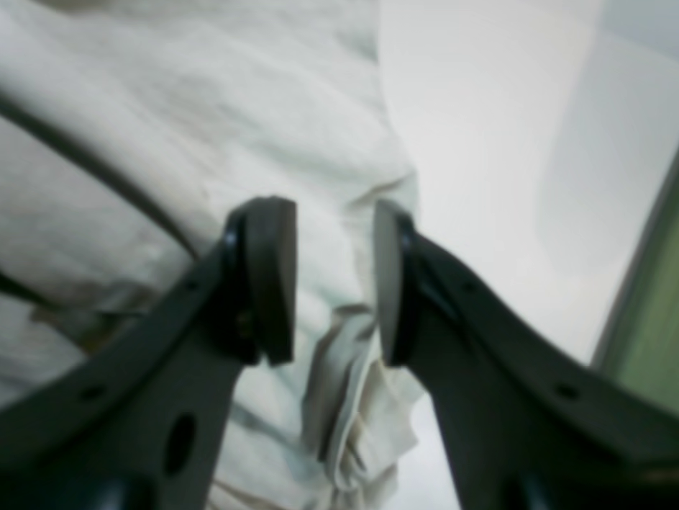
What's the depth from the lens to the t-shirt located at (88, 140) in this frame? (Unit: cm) 12.7 centimetres
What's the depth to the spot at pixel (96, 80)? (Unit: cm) 15.1 centimetres
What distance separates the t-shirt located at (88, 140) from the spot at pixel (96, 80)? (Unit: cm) 4.1 centimetres
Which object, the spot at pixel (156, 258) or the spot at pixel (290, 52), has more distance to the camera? The spot at pixel (290, 52)
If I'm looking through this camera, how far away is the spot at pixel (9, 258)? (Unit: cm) 11.8 centimetres
